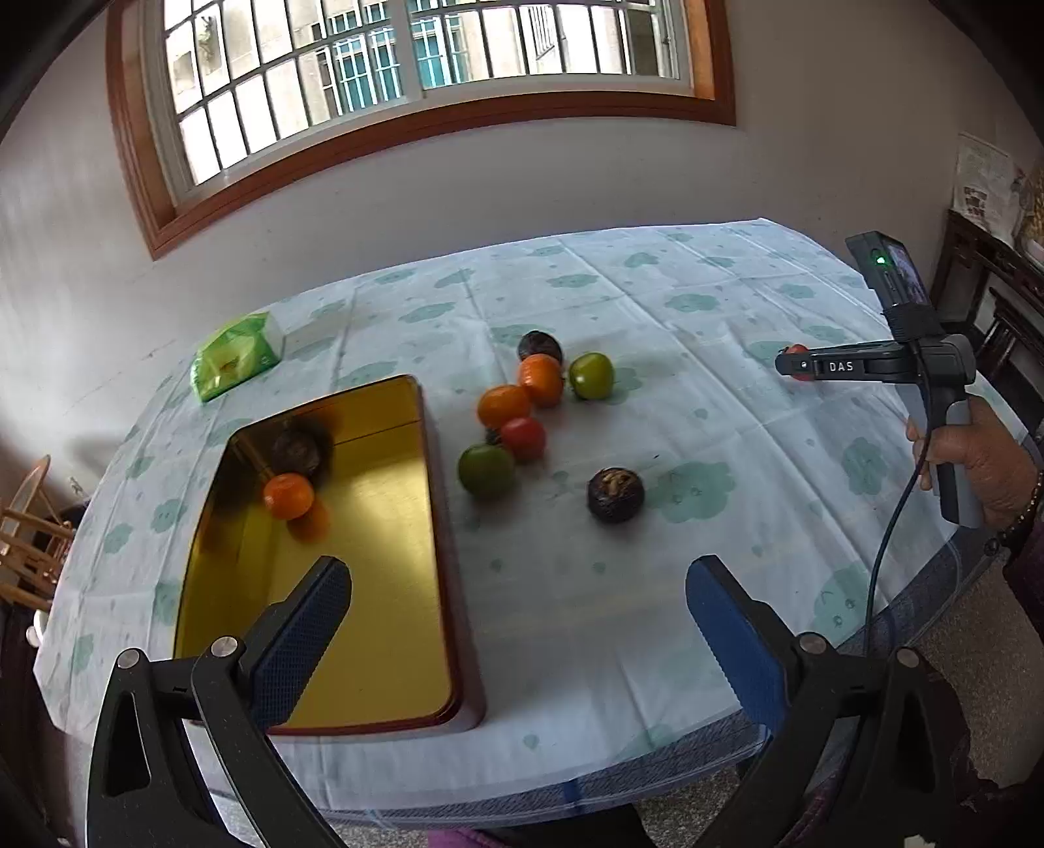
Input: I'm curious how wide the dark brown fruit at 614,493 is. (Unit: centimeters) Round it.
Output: 3 cm
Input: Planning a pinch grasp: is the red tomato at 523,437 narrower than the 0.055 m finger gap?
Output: yes
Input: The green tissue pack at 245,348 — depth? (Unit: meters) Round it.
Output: 0.42 m
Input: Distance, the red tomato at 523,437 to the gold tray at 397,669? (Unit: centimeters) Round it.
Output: 16 cm
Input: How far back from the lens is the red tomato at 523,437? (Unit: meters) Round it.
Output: 0.27 m
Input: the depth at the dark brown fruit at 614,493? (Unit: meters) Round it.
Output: 0.23 m
